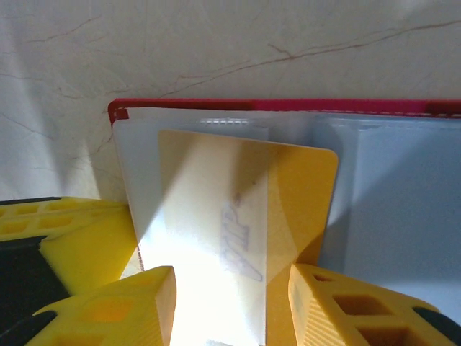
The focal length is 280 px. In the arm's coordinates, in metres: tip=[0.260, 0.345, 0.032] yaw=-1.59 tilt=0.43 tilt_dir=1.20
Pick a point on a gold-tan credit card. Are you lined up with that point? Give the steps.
Gold-tan credit card: at (241, 209)
Where the gripper would land: (240, 267)
Error right in the image ~ 0.002 m
Error up in the image ~ 0.024 m
Image right, in the arm's axes = (cos(yaw), sin(yaw)) = (cos(-1.59), sin(-1.59)) = (-0.019, -1.000)
Image up, in the arm's axes = (-sin(yaw), cos(yaw)) = (1.000, -0.019)
Move = error right * image right + error up * image up = 0.002 * (-0.019, -1.000) + 0.024 * (1.000, -0.019) = (0.024, -0.002) m
Target = tip + move = (0.260, 0.345) + (0.024, -0.002) = (0.284, 0.343) m
Distance to move = sqrt(0.024**2 + (-0.002)**2) = 0.024 m
Lined up (within 0.02 m)? 0.024 >= 0.02, so no
